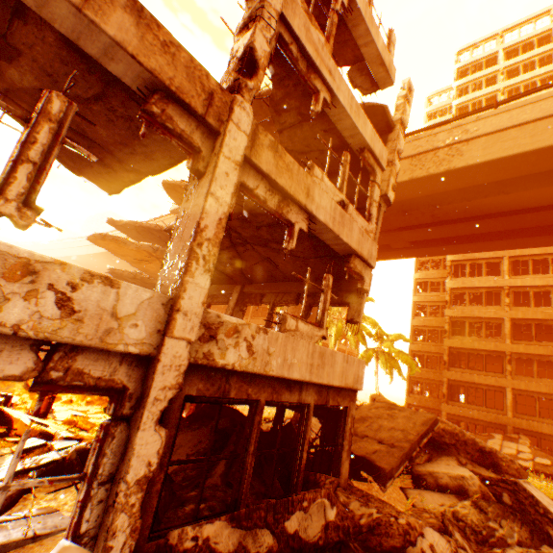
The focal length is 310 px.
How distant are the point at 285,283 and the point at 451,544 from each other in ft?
24.0

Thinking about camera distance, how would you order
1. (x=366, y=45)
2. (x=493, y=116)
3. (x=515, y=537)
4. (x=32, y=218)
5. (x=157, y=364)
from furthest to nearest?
(x=493, y=116) > (x=366, y=45) > (x=515, y=537) > (x=157, y=364) > (x=32, y=218)

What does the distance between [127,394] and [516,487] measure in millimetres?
7299

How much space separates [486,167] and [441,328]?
23.4m

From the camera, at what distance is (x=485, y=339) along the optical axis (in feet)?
90.6

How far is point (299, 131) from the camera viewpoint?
26.8 ft

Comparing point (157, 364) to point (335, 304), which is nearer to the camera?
point (157, 364)

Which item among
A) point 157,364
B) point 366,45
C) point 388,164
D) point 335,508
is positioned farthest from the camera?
point 388,164

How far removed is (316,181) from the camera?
6.17 m

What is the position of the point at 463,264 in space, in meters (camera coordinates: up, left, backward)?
(1.24, -20.32, -32.70)

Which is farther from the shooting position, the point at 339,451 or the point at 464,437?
the point at 464,437

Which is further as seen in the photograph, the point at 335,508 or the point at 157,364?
the point at 335,508

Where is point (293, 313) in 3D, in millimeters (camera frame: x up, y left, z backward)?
(-3073, -1497, -25718)

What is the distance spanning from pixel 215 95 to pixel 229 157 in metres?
0.84

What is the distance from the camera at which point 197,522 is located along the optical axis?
3717mm

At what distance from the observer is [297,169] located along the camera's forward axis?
5.54 m

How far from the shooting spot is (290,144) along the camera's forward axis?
8717 millimetres

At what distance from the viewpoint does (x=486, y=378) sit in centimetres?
2639

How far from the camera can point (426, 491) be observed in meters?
7.96

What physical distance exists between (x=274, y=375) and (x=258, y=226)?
153 inches

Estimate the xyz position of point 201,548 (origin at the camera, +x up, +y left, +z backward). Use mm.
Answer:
(-3164, 865, -3585)

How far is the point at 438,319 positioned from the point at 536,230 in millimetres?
16255

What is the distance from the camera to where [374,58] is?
896cm
